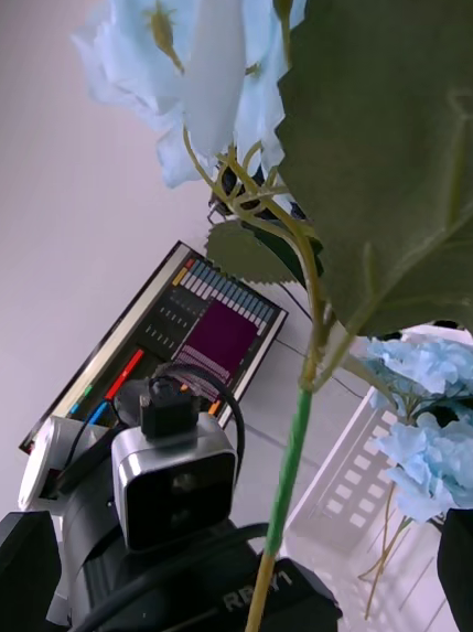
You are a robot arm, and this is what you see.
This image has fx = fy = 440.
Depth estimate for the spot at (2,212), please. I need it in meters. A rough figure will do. 2.07 meters
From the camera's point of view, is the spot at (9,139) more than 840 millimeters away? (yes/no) yes
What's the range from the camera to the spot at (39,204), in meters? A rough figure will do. 2.07 meters
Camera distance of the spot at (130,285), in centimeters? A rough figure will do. 210 centimeters
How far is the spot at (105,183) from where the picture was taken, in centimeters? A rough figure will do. 206 centimeters
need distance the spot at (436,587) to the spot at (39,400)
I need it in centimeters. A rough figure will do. 205 centimeters
